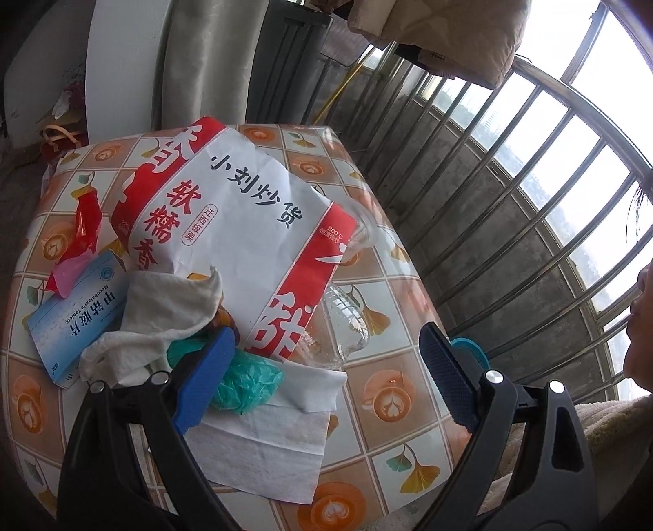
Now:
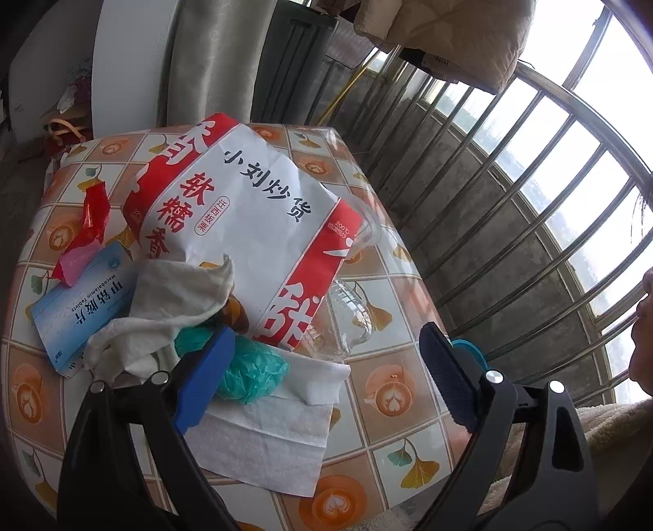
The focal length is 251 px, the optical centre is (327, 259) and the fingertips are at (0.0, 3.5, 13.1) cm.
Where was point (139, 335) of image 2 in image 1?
[130, 349]
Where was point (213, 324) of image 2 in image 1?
[205, 335]
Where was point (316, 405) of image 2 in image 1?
[312, 412]
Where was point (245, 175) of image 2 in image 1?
[233, 181]
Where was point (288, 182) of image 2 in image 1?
[278, 187]
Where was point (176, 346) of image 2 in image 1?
[168, 357]
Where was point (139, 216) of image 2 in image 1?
[126, 227]
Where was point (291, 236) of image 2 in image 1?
[282, 243]
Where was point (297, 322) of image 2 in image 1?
[289, 333]
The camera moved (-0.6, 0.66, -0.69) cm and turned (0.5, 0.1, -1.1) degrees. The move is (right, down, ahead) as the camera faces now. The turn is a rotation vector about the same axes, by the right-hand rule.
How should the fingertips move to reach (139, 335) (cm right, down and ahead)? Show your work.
Same point in image 1: (130, 349)
Lens distortion: too large to triangulate
Depth ≈ 11.5 cm
Right of the camera ≈ -11.3 cm
Down from the camera ≈ 4.6 cm
Offset = (right, down, depth) - fingertips = (-11.3, 4.6, 11.5) - (0.0, 3.5, 13.1) = (-11.3, 1.1, -1.6) cm
If I closed now, would that point be between the fingertips? no
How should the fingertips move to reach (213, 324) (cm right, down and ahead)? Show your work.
Same point in image 1: (205, 335)
Lens distortion: too large to triangulate
Depth ≈ 16.3 cm
Right of the camera ≈ -8.2 cm
Down from the camera ≈ 4.7 cm
Offset = (right, down, depth) - fingertips = (-8.2, 4.7, 16.3) - (0.0, 3.5, 13.1) = (-8.2, 1.2, 3.2) cm
If I closed now, would that point be between the fingertips? no
